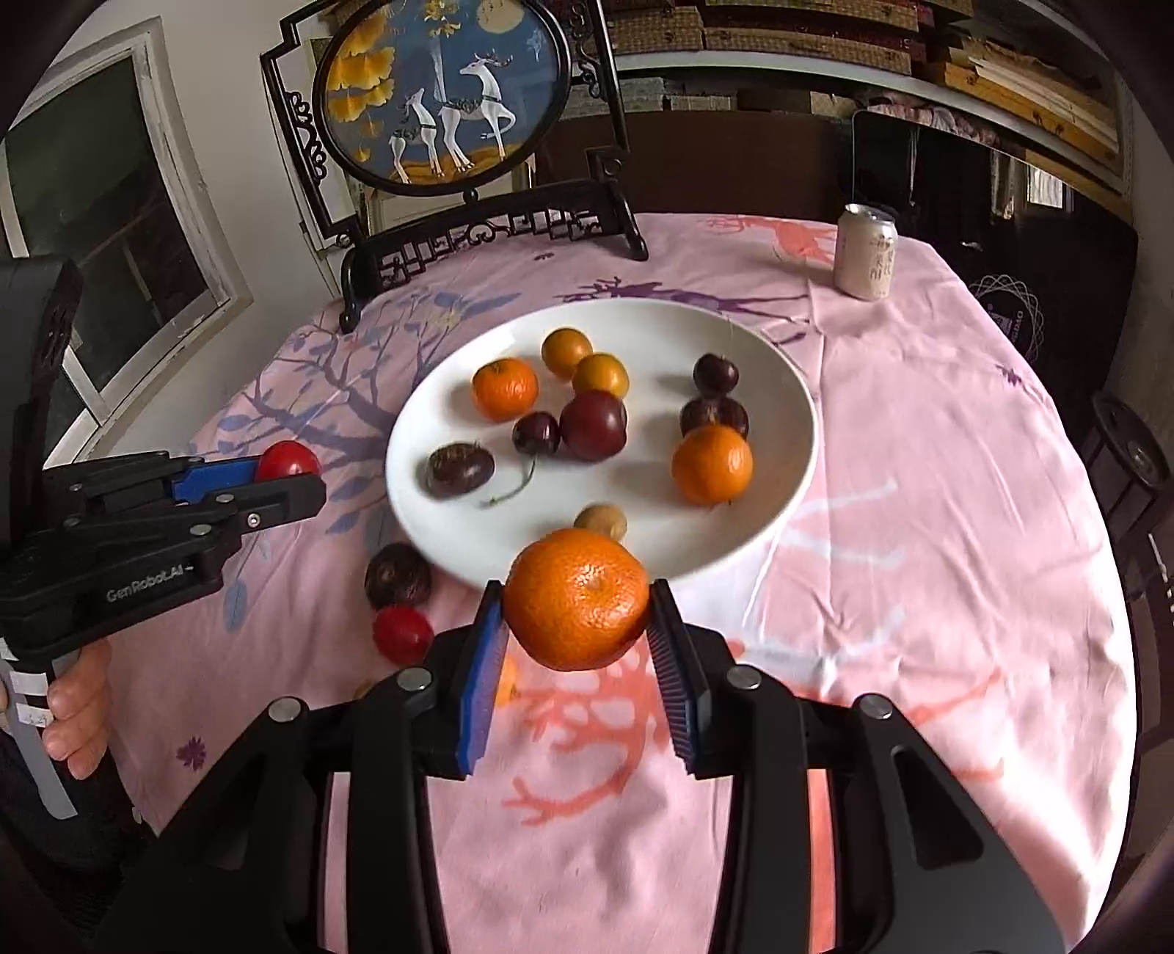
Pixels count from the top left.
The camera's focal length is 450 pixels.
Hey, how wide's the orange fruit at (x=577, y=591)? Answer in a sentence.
For the orange fruit at (x=577, y=591), the width is 3.5 centimeters.
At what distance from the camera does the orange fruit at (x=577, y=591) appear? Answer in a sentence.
In this image, the depth of the orange fruit at (x=577, y=591) is roughly 10.5 centimeters.
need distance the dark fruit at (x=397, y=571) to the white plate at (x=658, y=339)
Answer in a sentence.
Measured point to point, the dark fruit at (x=397, y=571) and the white plate at (x=658, y=339) are 24.2 centimeters apart.
